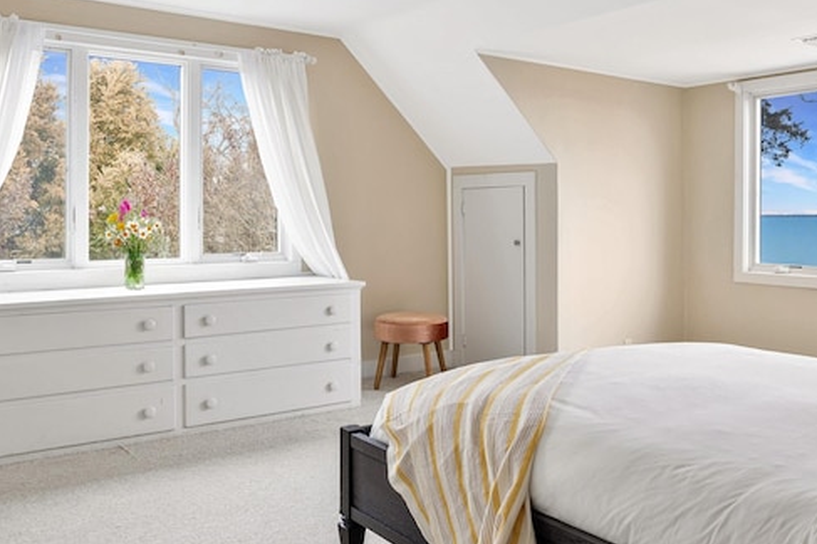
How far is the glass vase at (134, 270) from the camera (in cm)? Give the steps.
Edges: (135, 250), (134, 289)
Physical size ≈ 20.1 cm
Apparent size = √((135 − 134)² + (289 − 250)²) = 39 px
Focal length ≈ 830 px
Distance = focal length × physical size ÷ apparent size = 830 × 20.1 ÷ 39 = 427.8 cm
